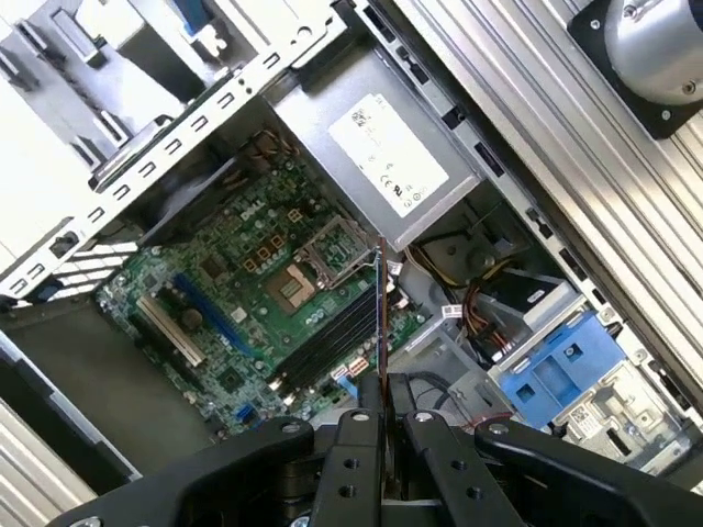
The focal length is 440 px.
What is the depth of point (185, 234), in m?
0.36
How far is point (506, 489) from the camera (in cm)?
10.2
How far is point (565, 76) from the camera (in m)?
0.44
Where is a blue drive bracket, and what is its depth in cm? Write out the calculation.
Location: (575, 357)
Opposite edges: (516, 406), (605, 331)
Span in the image = √((605 - 516)² + (406 - 331)²) = 116 px
Actual span ≈ 8.0 cm
Depth = focal length · actual span / span in the image = 440 · 8.0 / 116 = 30.3 cm
